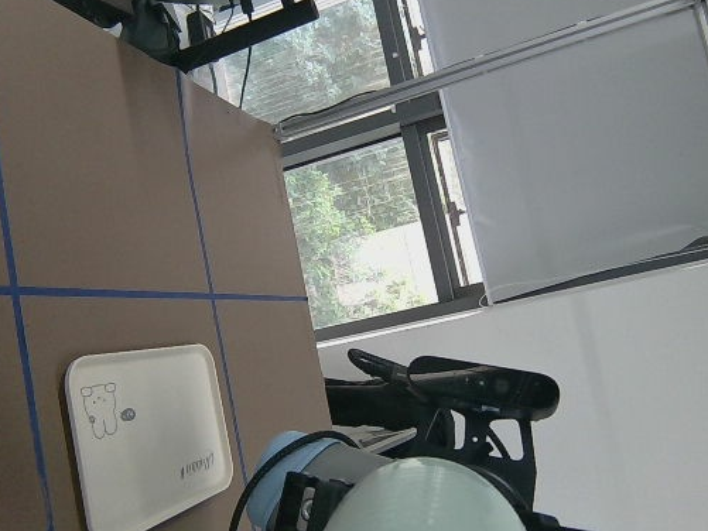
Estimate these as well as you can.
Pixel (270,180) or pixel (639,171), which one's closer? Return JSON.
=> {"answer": "pixel (270,180)"}
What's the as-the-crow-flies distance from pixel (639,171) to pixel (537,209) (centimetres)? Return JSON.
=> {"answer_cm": 39.2}
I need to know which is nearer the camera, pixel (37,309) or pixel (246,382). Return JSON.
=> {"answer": "pixel (37,309)"}
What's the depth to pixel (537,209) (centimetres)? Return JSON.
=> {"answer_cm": 256.2}
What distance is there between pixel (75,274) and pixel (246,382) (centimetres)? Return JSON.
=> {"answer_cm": 40.6}
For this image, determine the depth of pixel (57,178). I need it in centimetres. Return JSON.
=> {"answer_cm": 82.4}
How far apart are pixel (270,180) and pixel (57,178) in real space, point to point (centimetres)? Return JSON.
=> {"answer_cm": 63.4}
